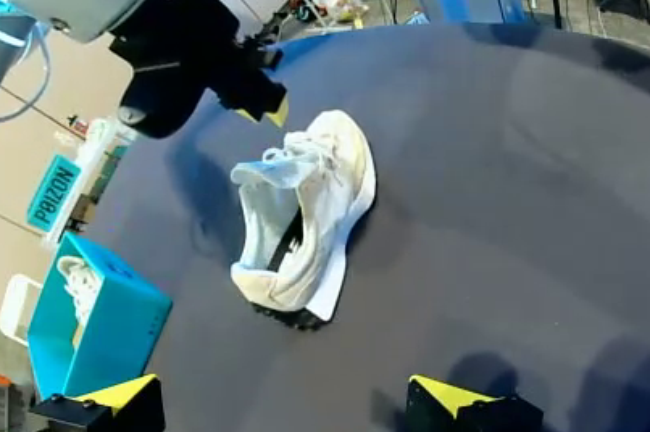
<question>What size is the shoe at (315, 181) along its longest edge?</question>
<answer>20.6cm</answer>
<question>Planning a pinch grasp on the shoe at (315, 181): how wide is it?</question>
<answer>14.6cm</answer>
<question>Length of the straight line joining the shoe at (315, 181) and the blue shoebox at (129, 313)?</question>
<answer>37.2cm</answer>
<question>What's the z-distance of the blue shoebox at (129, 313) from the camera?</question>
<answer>51.1cm</answer>
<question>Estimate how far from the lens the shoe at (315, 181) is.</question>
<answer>34.6cm</answer>
